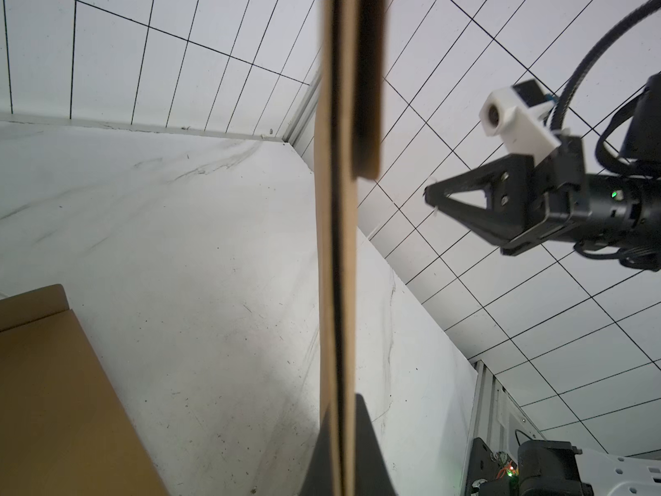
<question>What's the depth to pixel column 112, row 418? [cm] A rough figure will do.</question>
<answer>~23 centimetres.</answer>
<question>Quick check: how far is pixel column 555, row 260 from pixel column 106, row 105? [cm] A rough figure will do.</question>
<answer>~80 centimetres.</answer>
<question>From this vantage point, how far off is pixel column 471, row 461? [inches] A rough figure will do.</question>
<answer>~17 inches.</answer>
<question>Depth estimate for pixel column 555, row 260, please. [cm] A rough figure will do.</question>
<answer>~52 centimetres.</answer>
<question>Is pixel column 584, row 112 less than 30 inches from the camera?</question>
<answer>Yes.</answer>
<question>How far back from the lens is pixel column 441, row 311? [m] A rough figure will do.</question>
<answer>~0.67 metres.</answer>
